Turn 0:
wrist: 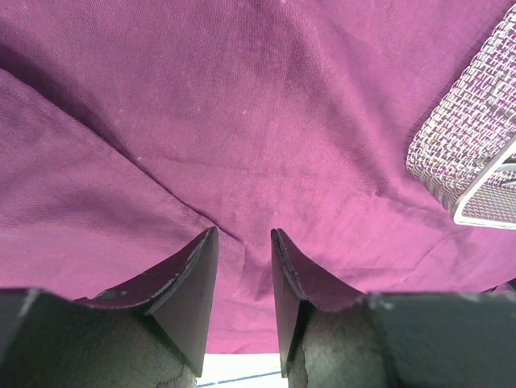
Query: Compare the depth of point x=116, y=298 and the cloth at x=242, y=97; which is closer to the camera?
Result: Point x=116, y=298
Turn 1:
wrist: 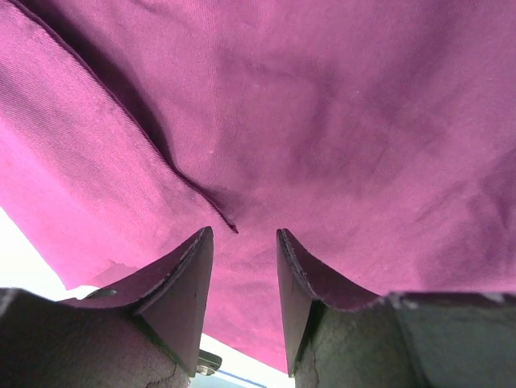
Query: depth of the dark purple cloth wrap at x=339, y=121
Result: 12.7 cm
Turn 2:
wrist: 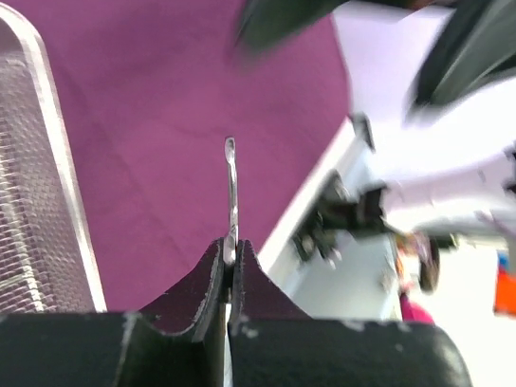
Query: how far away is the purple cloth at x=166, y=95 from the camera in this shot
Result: 39.5 cm
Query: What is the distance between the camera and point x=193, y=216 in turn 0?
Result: 21.7 cm
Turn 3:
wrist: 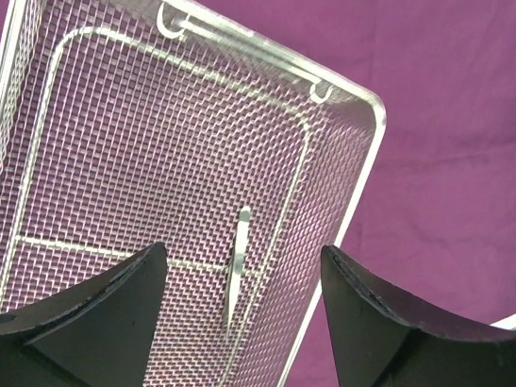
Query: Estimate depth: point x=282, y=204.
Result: 34.8 cm
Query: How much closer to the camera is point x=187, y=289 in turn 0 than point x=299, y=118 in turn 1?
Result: 4.5 cm
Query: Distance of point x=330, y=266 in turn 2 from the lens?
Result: 73.7 cm
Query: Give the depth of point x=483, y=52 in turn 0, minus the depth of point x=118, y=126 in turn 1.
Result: 4.9 cm
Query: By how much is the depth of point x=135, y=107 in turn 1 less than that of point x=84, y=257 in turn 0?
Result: 6.6 cm
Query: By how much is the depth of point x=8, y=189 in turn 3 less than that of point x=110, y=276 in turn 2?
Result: 9.4 cm
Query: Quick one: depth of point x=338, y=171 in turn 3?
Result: 31.9 cm
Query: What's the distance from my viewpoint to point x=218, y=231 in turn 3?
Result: 32.5 cm
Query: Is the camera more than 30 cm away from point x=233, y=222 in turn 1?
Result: No
